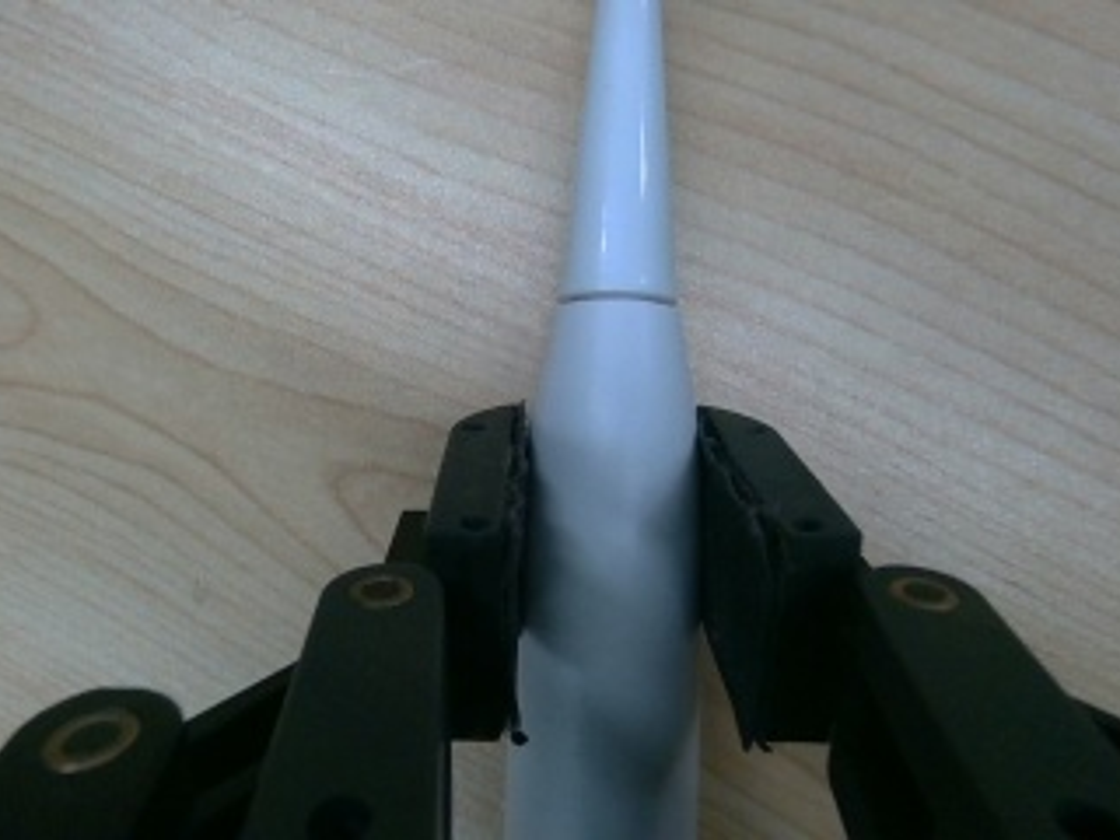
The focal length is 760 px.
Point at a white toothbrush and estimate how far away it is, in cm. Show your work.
Position in the image: (607, 351)
Endpoints: (530, 417), (695, 426)
Apparent size = sqrt((695 - 530)^2 + (426 - 417)^2) = 165 px
Real size: about 1.9 cm
Distance from the camera = focal length * real size / apparent size = 760 * 1.9 / 165 = 8.8 cm
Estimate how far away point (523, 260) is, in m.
0.115
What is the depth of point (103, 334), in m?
0.118
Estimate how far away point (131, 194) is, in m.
0.119
